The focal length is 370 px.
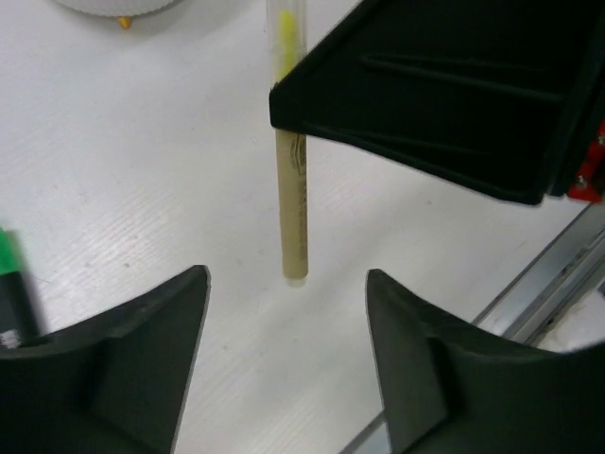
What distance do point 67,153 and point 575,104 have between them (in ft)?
0.951

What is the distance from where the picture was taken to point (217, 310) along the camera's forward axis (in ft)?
0.845

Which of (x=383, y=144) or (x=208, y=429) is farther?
(x=208, y=429)

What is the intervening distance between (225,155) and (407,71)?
0.206 m

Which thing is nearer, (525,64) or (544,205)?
(525,64)

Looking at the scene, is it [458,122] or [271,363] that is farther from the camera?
[271,363]

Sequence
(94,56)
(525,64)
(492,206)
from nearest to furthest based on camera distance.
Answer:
(525,64), (94,56), (492,206)

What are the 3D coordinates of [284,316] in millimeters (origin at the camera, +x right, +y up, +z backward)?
(-11, -60, -264)

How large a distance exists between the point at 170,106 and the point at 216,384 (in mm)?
205

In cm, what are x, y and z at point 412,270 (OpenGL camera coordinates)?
(8.8, -3.0, -28.7)

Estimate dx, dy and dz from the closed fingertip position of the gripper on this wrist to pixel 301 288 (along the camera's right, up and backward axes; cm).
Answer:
(0.7, -2.3, -12.1)

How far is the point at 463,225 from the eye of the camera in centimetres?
30.1

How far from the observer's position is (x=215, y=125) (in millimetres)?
281

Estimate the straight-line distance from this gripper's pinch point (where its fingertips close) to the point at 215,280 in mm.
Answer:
125

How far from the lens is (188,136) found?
27.6 cm

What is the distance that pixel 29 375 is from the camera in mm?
52

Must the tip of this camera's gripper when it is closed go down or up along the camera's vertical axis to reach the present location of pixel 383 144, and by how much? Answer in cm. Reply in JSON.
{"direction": "up", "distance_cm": 4.2}

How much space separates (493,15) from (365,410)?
0.253m

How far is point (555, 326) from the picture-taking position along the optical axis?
0.300 m

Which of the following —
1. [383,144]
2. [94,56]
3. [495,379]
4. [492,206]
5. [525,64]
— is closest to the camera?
[495,379]

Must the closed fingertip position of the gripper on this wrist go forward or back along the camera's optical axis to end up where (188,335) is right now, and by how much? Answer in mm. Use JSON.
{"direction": "back", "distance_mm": 24}

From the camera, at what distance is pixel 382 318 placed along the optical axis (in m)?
0.120

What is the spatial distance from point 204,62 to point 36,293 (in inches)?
8.10

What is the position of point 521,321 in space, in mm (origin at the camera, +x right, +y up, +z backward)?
(181, -72, -298)

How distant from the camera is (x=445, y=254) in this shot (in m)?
0.294

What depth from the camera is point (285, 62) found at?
11.6 cm

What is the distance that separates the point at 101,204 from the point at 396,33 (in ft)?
0.773
